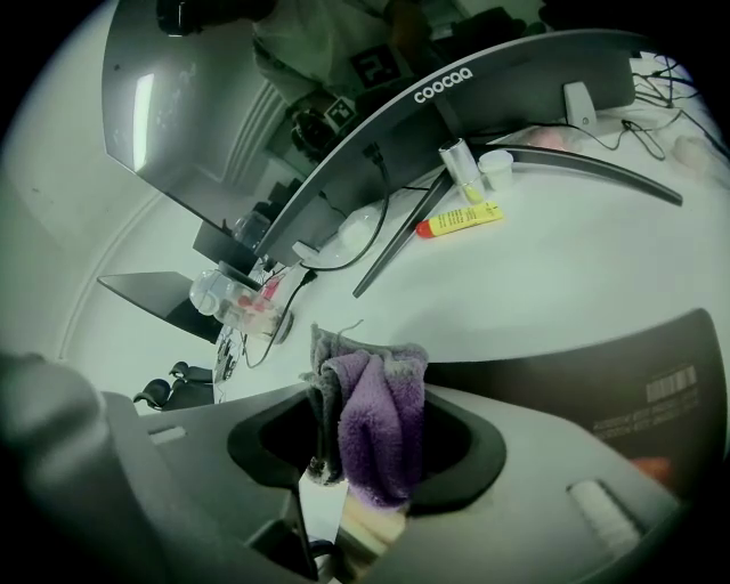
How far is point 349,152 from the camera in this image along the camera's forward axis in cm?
11.8

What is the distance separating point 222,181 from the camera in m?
0.144

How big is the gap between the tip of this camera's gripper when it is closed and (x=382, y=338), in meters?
0.050

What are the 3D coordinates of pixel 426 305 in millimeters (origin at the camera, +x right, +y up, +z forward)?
(49, -8, 134)

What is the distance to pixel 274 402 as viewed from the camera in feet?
0.223

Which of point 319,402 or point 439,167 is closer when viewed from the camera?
point 319,402

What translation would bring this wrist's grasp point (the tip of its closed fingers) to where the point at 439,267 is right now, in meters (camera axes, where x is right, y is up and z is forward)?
(0.072, 0.077, 0.036)

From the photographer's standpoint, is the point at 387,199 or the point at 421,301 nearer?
the point at 421,301

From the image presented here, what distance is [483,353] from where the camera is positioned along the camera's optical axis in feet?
0.288

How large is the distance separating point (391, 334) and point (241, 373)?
0.526m

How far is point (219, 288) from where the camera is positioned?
22.4 cm

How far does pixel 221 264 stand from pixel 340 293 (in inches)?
30.39

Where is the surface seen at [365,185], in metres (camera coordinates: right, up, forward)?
(0.001, 0.145, 0.206)

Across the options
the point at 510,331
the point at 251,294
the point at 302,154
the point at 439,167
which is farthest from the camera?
the point at 251,294

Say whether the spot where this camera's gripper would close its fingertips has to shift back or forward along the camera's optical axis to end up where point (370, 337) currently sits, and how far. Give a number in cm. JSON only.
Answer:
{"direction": "forward", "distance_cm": 5.3}

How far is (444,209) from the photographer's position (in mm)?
160

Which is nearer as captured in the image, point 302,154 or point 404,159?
point 302,154

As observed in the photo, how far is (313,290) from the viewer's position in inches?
12.39

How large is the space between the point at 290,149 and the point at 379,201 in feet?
0.495

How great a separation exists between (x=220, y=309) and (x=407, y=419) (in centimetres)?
29.3

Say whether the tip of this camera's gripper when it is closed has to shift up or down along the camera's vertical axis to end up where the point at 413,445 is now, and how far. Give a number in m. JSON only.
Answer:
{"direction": "down", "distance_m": 0.020}

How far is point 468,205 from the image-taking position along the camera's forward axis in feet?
0.463

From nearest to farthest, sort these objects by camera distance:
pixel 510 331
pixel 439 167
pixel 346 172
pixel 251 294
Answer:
pixel 510 331
pixel 346 172
pixel 439 167
pixel 251 294

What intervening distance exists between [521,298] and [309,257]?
41.2 centimetres

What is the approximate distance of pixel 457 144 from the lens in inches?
4.14

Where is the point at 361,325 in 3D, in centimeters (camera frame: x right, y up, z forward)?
(-0.4, -3.2, 17.6)

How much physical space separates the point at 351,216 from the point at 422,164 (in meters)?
0.124
